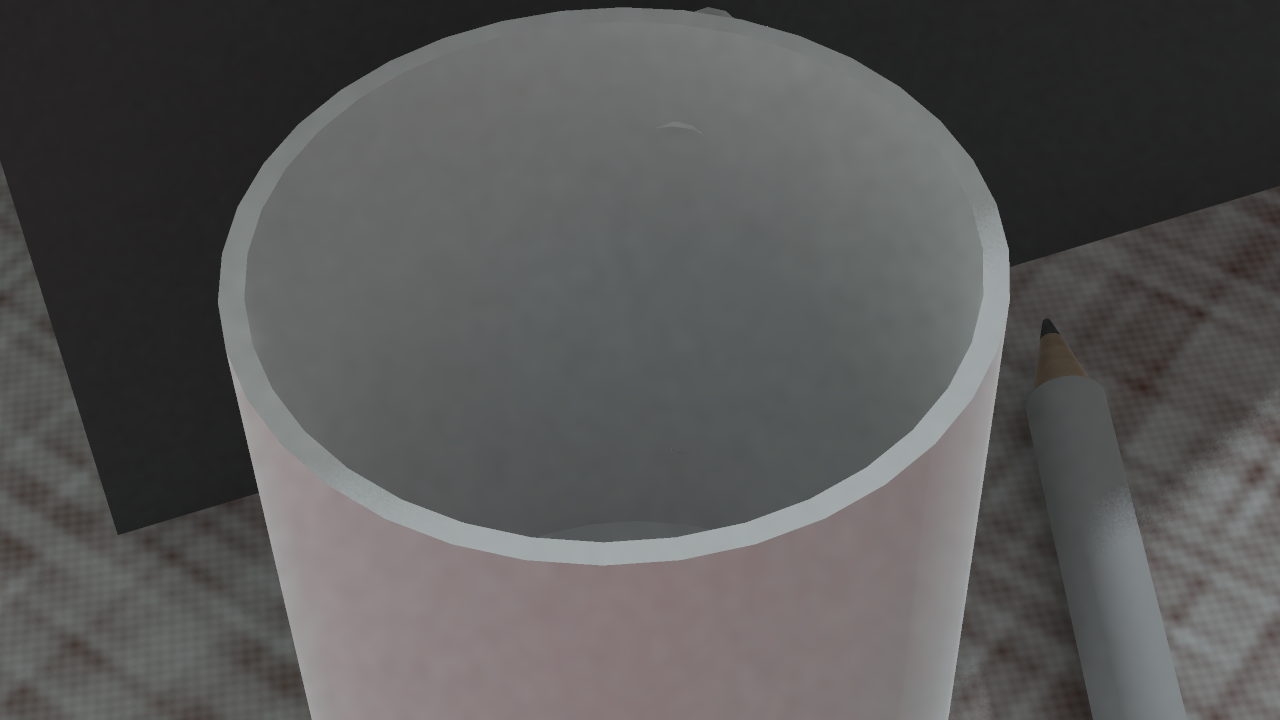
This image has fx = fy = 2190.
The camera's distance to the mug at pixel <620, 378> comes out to thirty-three centimetres.
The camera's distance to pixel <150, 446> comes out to thirty-five centimetres.
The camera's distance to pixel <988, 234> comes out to twenty-six centimetres.
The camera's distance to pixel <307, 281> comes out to twenty-eight centimetres.
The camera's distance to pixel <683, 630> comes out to twenty-three centimetres.
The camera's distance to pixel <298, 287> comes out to twenty-eight centimetres.
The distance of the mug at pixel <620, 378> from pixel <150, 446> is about eight centimetres.
